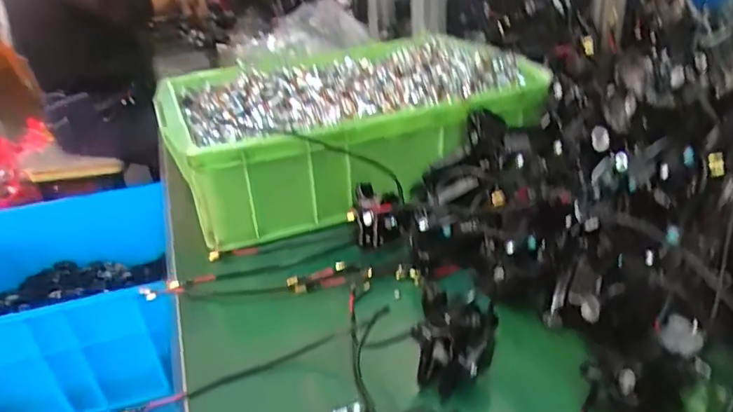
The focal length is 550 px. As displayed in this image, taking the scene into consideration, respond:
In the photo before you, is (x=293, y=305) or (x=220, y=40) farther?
(x=220, y=40)

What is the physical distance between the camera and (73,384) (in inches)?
30.84

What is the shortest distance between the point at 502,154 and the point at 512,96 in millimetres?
82

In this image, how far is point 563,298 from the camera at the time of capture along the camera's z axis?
419 millimetres

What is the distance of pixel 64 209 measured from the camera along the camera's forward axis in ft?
3.446

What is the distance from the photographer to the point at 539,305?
0.429 metres

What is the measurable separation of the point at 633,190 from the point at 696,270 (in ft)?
0.320

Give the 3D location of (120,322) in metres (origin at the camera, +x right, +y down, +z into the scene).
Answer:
(-0.352, 0.167, 0.781)

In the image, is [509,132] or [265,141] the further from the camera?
[509,132]

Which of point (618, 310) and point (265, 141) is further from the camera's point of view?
point (265, 141)

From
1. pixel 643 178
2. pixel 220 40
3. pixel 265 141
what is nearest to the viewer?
pixel 643 178

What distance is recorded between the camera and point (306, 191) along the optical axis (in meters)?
0.552

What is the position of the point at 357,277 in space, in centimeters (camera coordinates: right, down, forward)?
(-0.9, 6.5, 49.1)

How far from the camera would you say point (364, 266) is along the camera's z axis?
494mm

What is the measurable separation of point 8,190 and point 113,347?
104.4 centimetres

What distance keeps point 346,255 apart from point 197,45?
1.095m

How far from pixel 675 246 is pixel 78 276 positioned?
3.385 feet

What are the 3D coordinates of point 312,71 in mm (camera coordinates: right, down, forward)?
(-66, -164, 668)

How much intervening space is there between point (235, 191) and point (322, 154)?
0.092m

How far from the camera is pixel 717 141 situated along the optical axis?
0.431 m

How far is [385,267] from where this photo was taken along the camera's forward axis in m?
0.494

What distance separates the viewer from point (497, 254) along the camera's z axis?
0.452 metres

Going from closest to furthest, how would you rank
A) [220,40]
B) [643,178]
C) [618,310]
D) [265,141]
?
[618,310] < [643,178] < [265,141] < [220,40]
